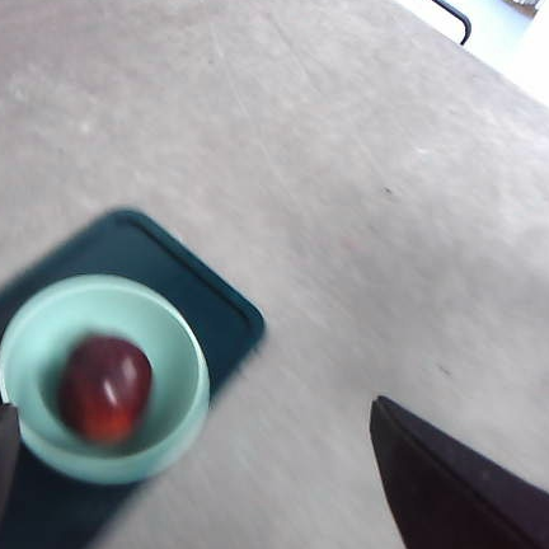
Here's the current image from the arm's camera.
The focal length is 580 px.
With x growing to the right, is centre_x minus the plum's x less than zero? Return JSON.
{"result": "no"}

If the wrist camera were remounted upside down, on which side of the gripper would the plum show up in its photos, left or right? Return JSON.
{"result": "right"}

